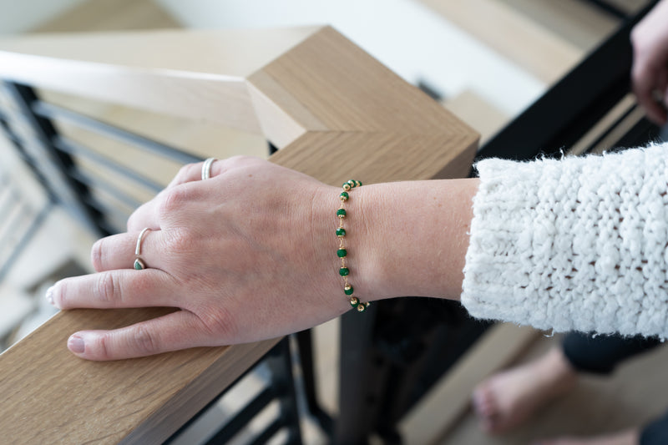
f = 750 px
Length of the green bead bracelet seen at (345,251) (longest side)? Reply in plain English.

5.8cm.

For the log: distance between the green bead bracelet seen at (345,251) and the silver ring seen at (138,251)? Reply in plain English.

Looks like 9.5cm.

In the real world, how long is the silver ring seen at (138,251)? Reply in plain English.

It's about 2.0cm long.

